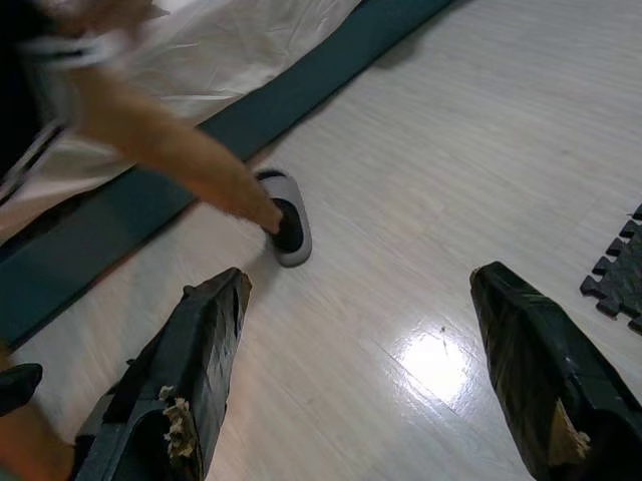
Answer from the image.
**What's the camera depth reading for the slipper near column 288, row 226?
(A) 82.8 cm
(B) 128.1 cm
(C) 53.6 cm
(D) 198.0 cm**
(A) 82.8 cm

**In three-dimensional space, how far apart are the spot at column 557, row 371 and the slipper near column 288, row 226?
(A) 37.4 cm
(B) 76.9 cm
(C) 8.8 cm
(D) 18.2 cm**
(B) 76.9 cm

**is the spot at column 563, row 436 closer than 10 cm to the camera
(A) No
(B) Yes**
(B) Yes

